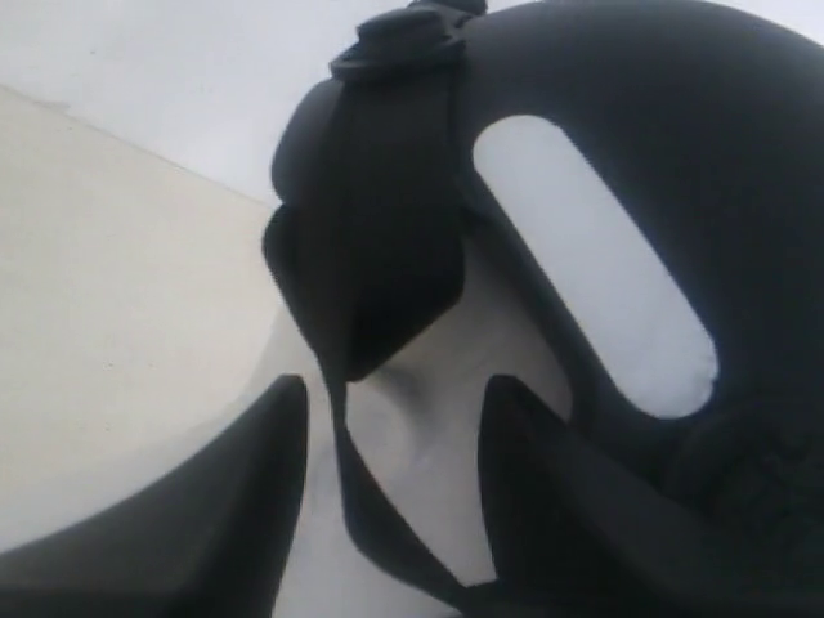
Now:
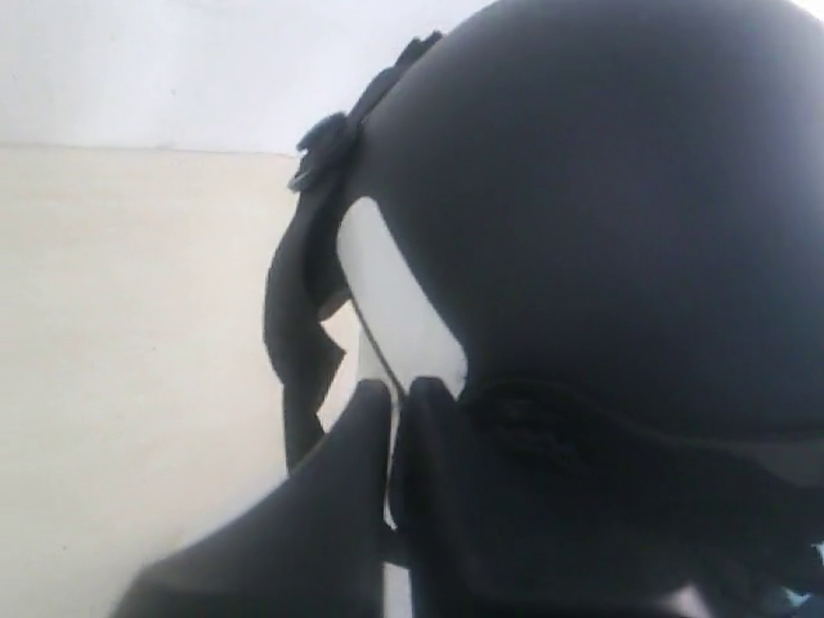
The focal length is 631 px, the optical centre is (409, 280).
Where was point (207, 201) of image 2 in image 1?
[89, 192]
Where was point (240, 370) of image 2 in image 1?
[63, 378]
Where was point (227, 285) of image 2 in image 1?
[80, 282]
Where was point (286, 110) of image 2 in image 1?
[209, 135]
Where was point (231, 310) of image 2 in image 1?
[75, 310]
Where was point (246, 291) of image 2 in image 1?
[100, 297]
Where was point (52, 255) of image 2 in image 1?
out of view
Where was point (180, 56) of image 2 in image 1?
[124, 32]
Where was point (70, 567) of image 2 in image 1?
out of view
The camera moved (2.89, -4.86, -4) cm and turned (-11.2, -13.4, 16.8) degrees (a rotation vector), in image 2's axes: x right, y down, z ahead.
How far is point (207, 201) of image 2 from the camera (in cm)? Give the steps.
Match in image 1: (89, 192)
Lens distortion: small
With the camera's turn undone = (89, 192) rotated by (11.2, 13.4, -16.8) degrees = (221, 148)
Disparity in y = 148 - 201 = -53 px
Pixels from centre = 148 - 280 = -132 px
Depth = (focal length * move down - pixels from centre * move ahead) / disparity = (631 * (-4.86) - (-132) * (-4)) / (-53) = (-3066.66 - 528) / (-53) = -3594.66 / (-53) = 67.8 cm
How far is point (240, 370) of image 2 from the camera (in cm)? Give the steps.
Match in image 1: (63, 378)
Lens distortion: small
With the camera's turn undone = (63, 378) rotated by (11.2, 13.4, -16.8) degrees = (260, 317)
Disparity in y = 317 - 370 = -53 px
Pixels from centre = 317 - 280 = 37 px
Depth = (focal length * move down - pixels from centre * move ahead) / disparity = (631 * (-4.86) - 37 * (-4)) / (-53) = (-3066.66 - (-148)) / (-53) = -2918.66 / (-53) = 55.1 cm
